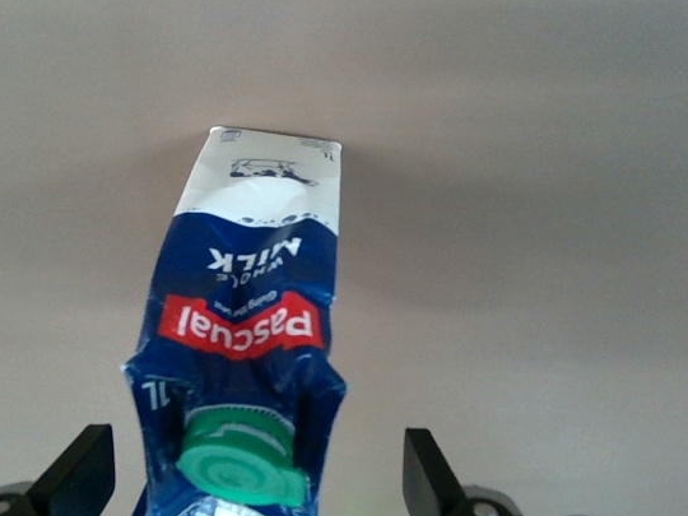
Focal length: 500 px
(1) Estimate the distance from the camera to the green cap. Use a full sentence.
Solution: The green cap sits 12.2 cm from the camera.
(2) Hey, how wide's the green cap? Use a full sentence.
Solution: In reality, the green cap is 2.8 cm wide.
